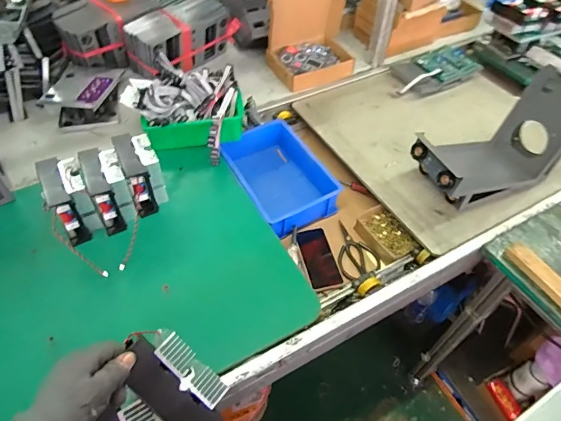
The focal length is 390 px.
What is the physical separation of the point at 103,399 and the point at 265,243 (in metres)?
0.485

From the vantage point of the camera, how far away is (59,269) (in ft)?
2.513

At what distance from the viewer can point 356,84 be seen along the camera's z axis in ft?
3.826

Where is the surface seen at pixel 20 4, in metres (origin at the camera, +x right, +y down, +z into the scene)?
(-0.712, -0.563, 1.077)

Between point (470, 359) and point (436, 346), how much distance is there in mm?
237

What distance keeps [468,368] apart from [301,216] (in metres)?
0.838

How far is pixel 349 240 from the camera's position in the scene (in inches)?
35.20

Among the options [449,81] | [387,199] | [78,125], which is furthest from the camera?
[449,81]

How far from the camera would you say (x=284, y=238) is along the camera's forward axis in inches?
35.29

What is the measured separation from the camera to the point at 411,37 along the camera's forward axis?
1207 mm

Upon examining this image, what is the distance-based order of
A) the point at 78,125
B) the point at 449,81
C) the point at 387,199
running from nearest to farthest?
the point at 387,199, the point at 78,125, the point at 449,81

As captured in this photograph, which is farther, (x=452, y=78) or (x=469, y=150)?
(x=452, y=78)

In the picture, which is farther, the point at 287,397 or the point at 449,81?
the point at 287,397

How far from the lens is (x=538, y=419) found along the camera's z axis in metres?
0.337

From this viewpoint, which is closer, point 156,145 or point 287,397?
point 156,145

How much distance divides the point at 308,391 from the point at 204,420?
38.37 inches

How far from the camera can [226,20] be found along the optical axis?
1.182m

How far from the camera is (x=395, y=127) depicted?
41.31 inches

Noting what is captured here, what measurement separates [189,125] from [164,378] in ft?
2.127

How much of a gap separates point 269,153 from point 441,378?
0.943 m

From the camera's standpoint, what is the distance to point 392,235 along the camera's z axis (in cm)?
89.1

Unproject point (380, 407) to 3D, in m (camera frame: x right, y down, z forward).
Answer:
(0.330, 0.653, 1.302)

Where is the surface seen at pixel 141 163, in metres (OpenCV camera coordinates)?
(-0.282, -0.096, 0.799)
